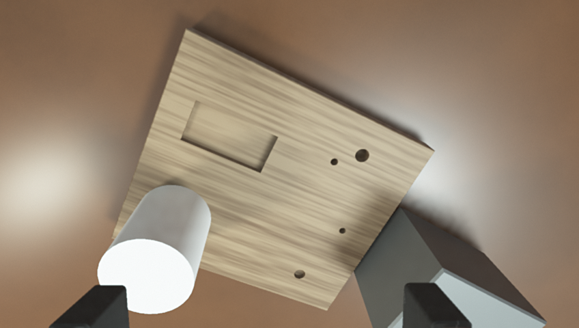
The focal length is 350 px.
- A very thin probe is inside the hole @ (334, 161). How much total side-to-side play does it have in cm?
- About 0.4 centimetres
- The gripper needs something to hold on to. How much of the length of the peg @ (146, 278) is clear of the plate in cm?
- About 5.2 centimetres
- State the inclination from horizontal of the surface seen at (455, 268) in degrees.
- About 90 deg
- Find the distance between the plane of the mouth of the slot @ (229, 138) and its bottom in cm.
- About 0.4 centimetres
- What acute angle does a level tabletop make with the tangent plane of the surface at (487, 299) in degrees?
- About 1 deg
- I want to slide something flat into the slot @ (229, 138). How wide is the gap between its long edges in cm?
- About 2.3 centimetres
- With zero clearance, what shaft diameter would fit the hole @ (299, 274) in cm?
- About 0.7 centimetres
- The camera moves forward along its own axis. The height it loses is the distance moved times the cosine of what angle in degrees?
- About 23 deg
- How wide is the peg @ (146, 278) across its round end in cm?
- About 4.1 centimetres
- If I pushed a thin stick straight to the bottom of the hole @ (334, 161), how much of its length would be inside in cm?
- About 0.6 centimetres
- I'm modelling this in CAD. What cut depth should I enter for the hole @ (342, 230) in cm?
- About 0.5 centimetres
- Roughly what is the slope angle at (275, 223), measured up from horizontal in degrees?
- About 0 deg
